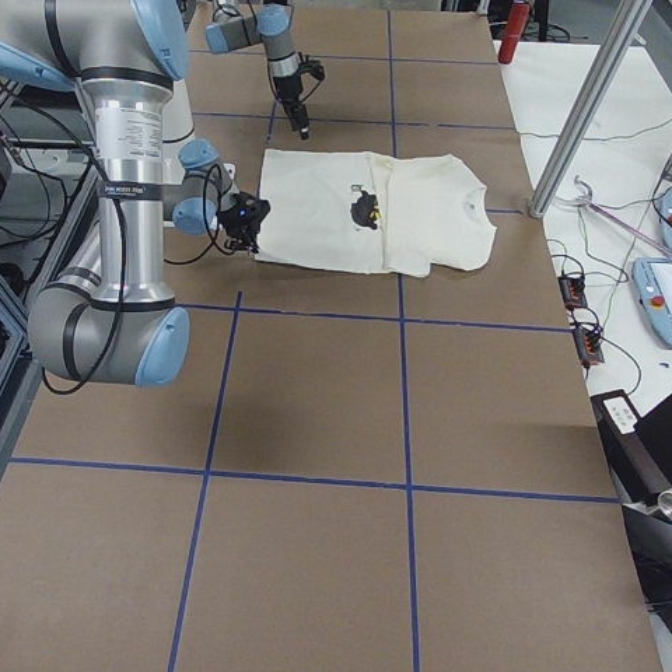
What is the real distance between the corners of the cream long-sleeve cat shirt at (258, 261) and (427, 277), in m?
0.434
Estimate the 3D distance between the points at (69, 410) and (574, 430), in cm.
106.7
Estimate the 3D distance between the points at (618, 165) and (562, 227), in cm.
41.3
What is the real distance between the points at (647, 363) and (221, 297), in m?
1.081
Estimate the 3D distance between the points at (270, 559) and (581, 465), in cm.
64.0
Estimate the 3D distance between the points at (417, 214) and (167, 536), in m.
1.035
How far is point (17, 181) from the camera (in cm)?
261.9
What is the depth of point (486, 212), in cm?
146.3
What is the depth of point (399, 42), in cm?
203.7
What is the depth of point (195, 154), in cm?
103.3
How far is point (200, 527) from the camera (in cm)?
96.8
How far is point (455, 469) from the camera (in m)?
1.031
